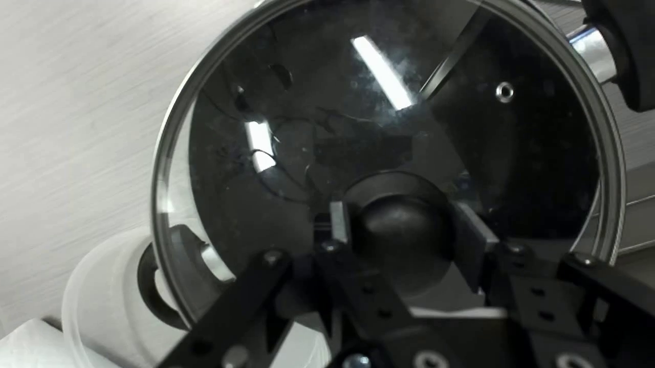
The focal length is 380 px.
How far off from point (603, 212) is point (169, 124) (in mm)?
233

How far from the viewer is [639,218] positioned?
0.887ft

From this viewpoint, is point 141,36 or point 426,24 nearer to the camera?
point 426,24

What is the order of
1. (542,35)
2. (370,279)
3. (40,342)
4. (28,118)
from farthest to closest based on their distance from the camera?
(40,342)
(28,118)
(542,35)
(370,279)

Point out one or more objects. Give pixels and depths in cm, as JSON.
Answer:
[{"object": "lid", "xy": [373, 148], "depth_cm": 19.7}]

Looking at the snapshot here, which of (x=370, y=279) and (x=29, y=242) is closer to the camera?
(x=370, y=279)

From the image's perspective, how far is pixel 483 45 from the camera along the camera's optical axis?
19.1 cm

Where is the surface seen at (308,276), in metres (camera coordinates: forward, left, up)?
(0.118, 0.006, -0.029)

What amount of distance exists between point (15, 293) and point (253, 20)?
47.3 cm

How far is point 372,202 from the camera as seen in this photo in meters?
0.16

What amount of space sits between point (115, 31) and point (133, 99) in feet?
0.19

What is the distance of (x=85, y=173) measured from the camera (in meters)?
0.38

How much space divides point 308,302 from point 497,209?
5.07 inches

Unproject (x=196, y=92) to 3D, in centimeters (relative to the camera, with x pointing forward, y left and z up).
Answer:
(19.6, 6.9, 4.9)

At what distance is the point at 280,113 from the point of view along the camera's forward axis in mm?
198

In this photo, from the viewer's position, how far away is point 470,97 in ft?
0.64

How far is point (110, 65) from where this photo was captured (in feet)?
1.09

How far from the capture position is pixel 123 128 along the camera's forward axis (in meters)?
0.35
